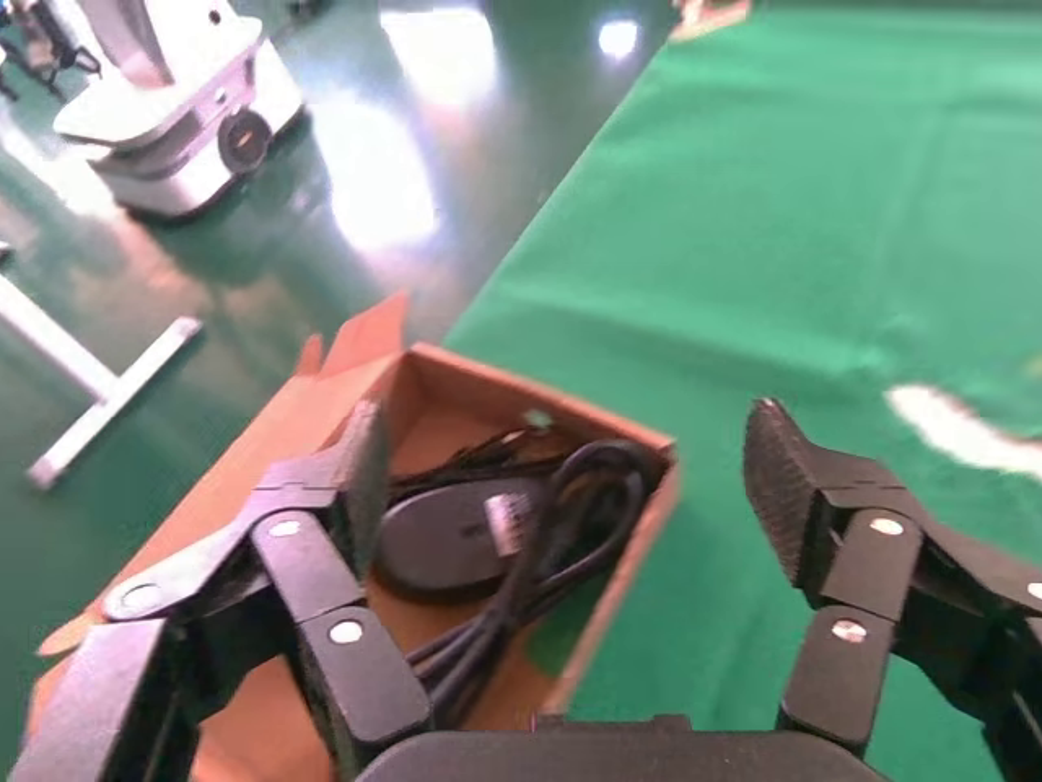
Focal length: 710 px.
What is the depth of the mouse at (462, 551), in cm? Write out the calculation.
Actual size ~ 6.4 cm
Endpoints: (455, 484), (467, 597)
Apparent size = sqrt((467 - 455)**2 + (597 - 484)**2) = 114 px
Distance from the camera = focal length * actual size / apparent size = 710 * 6.4 / 114 = 39.9 cm
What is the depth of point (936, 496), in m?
0.35
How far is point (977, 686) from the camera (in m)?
0.10
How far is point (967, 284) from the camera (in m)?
0.42
